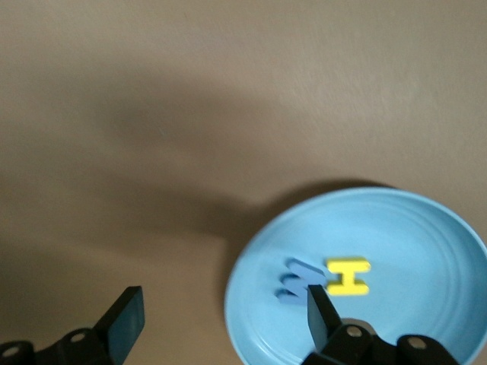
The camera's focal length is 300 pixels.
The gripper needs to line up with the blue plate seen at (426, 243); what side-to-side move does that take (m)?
right: 0.147
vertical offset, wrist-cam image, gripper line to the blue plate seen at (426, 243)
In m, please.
up: 0.008
